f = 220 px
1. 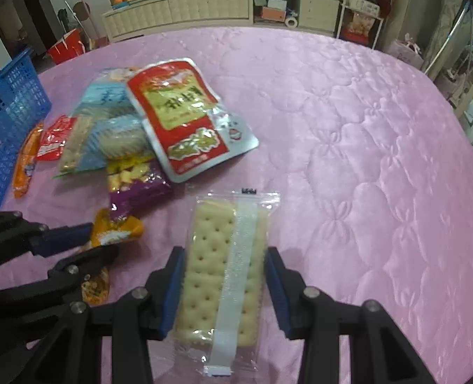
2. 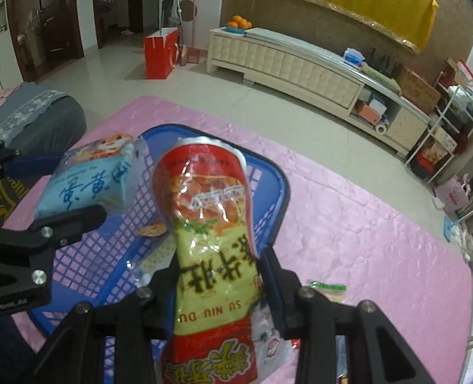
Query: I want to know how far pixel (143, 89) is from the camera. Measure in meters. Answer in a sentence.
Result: The camera is 1.289 metres from pixel (143, 89).
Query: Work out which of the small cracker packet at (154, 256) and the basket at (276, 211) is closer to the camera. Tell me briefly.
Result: The basket, I think.
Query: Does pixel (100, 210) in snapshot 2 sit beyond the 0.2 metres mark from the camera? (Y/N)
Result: N
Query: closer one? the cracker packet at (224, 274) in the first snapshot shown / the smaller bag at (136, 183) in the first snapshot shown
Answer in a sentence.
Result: That would be the cracker packet.
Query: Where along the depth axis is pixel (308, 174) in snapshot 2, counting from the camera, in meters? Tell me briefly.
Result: 0.400 metres from the camera.
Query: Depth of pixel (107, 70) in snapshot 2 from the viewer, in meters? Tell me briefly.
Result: About 1.499 metres from the camera.
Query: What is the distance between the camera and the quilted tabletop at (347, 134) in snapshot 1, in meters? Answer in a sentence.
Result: It's 0.189 metres away.
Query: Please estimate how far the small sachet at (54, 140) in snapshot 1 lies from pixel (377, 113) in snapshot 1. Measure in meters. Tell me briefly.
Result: 0.405 metres or so.
